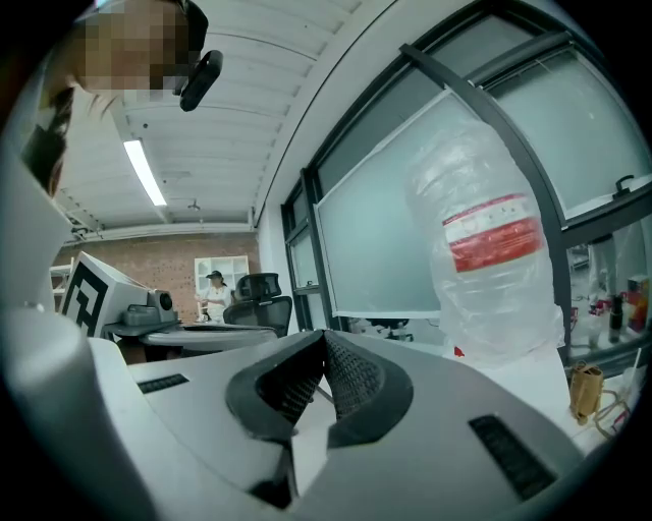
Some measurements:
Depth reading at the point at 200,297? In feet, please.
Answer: 7.6
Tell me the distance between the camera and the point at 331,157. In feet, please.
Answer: 5.2
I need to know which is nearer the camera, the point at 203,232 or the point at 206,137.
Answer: point at 206,137
